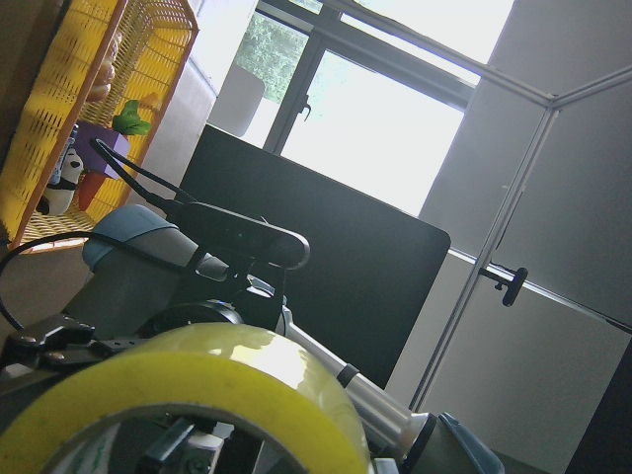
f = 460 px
Q1. Depth to the point at (x=84, y=454), please. Answer in a sentence.
A1. Its depth is about 12.8 centimetres.

Q2. I need to know which of the point at (x=4, y=285) and the point at (x=162, y=60) is farther from the camera. Answer in a sentence.
A2. The point at (x=162, y=60) sits farther back.

Q3. Is it the case that the point at (x=36, y=77) is closer to the camera than the point at (x=82, y=408)? Write 1 for yes and 0 for no.
A3. 0

Q4. Is the point at (x=81, y=209) nearer than 100 centimetres to the camera or not? Write 1 for yes and 0 for no.
A4. 1

Q5. How far does the camera sit from the point at (x=513, y=296)? Answer in a sentence.
A5. The point at (x=513, y=296) sits about 132.2 centimetres away.

